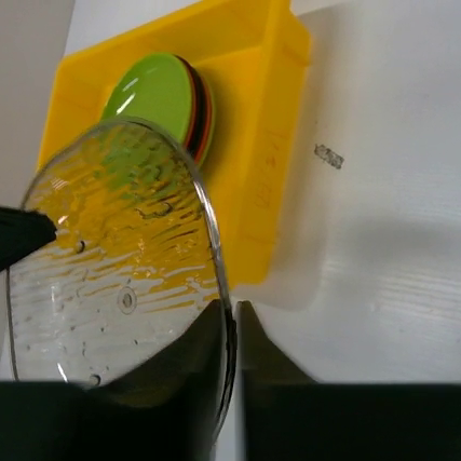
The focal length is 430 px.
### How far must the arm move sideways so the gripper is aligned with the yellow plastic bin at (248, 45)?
right by 0.5 centimeters

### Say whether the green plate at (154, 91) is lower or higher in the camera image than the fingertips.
higher

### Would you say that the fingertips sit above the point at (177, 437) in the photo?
yes

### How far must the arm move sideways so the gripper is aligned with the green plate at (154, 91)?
left by 8.7 centimeters

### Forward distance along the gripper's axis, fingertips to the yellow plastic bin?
32.6 centimeters

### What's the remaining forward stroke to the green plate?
30.8 centimeters

